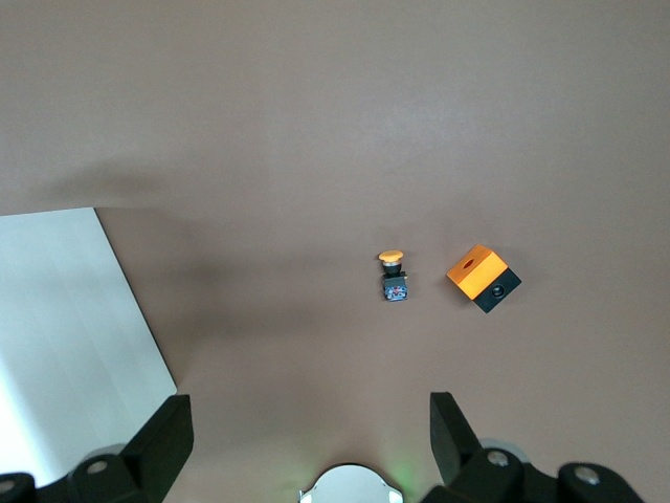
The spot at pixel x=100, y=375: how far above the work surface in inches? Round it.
6
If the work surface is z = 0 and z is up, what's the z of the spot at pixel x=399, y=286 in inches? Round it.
1
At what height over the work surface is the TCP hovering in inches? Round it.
20
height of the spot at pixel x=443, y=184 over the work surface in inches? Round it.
0
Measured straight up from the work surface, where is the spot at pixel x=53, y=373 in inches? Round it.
9
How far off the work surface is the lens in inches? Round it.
26
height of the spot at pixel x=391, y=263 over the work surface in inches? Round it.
1
